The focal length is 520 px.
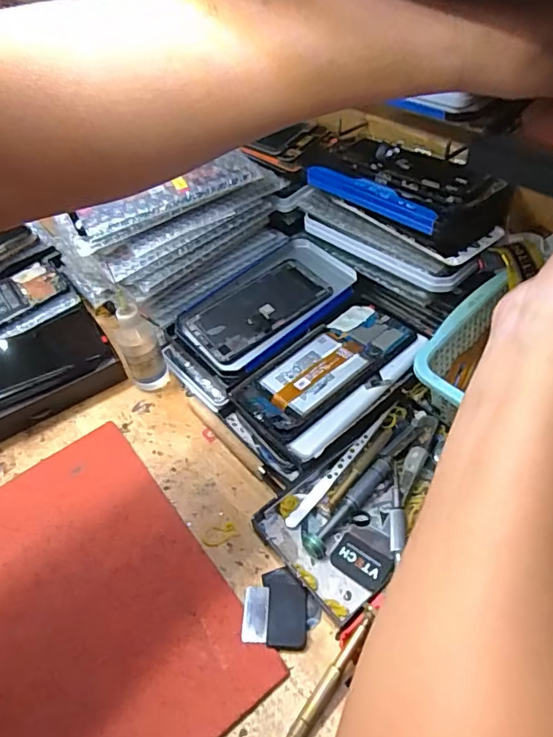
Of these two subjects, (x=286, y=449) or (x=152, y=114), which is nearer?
(x=152, y=114)

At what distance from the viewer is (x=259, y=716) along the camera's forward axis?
0.32m

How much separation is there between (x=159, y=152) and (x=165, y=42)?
45mm

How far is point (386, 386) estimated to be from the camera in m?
0.44

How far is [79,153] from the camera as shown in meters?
0.22

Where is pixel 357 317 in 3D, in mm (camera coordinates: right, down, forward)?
(76, -49, 490)

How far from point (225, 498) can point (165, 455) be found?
0.07 meters

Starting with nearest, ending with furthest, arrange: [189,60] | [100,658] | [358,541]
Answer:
[189,60]
[100,658]
[358,541]

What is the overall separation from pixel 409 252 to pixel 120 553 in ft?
1.15

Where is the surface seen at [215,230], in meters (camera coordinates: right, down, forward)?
(-0.059, -0.134, 0.492)

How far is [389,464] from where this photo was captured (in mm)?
412

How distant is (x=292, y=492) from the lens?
0.40 m

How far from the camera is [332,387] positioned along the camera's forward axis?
1.428 ft

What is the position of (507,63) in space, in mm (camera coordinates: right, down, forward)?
(106, -141, 236)

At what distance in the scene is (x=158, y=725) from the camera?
1.031 ft

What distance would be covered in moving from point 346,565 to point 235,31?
32.9 centimetres

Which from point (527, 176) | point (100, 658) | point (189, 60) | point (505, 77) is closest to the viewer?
point (189, 60)

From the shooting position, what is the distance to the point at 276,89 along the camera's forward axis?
227mm

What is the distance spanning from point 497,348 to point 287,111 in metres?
0.15

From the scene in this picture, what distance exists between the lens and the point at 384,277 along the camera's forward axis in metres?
0.50

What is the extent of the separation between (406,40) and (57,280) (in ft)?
1.48

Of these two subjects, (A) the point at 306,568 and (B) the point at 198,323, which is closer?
(A) the point at 306,568

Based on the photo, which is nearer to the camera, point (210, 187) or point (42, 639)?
point (42, 639)
